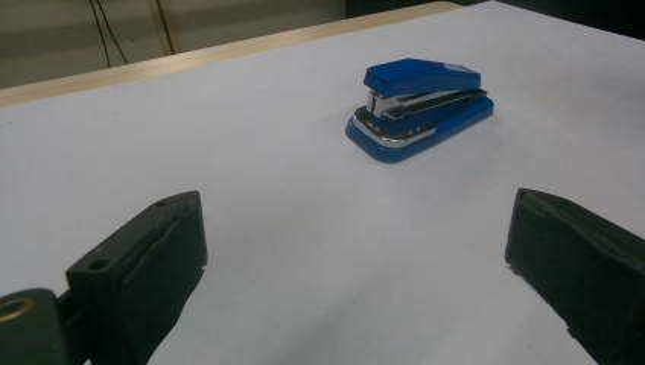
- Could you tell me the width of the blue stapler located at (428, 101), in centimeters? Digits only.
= 6.9
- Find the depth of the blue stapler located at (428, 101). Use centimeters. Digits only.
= 25.7
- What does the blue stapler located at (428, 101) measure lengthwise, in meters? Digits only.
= 0.117
